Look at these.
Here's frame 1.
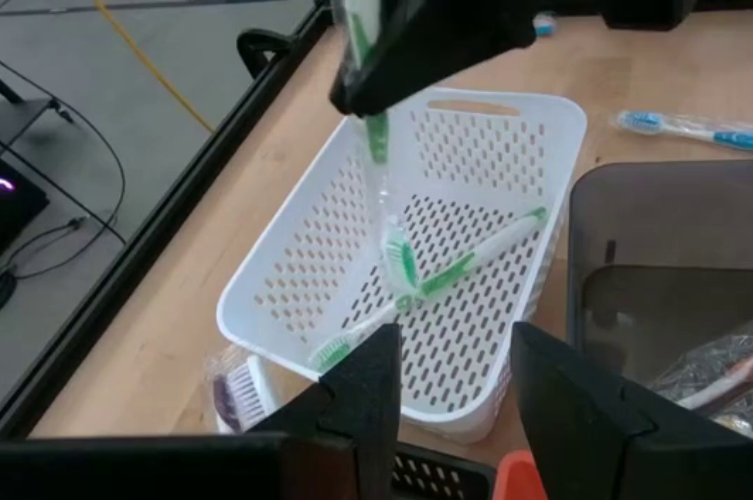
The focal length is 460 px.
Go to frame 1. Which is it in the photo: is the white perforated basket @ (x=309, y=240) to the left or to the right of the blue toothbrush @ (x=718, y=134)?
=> left
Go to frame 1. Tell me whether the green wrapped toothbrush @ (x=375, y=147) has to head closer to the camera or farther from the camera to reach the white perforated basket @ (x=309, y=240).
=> farther
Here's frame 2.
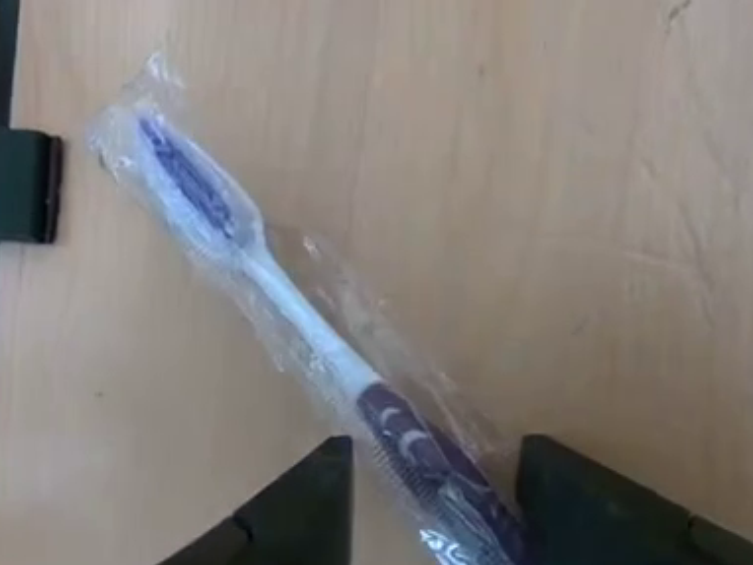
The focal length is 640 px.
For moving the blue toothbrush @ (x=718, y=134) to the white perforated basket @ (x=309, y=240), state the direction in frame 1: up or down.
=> down
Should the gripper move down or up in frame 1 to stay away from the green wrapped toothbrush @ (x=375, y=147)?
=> down
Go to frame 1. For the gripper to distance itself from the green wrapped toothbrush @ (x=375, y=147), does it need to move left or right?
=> right
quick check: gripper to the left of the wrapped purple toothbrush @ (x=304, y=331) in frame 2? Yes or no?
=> No
